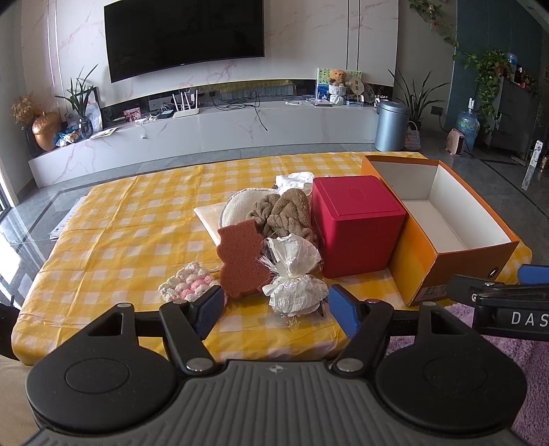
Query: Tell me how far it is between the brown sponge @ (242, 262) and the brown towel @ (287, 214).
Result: Approximately 9.9 cm
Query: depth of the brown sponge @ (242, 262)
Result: Approximately 37.0 cm
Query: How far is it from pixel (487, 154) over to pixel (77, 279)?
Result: Approximately 337.4 cm
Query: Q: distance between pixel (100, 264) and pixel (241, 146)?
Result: Approximately 159.3 cm
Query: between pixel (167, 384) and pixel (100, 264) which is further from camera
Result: Pixel (100, 264)
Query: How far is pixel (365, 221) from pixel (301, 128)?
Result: Approximately 168.1 cm
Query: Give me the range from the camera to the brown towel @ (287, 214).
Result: Approximately 39.1 cm
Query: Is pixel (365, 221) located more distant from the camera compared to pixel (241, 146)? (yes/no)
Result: No
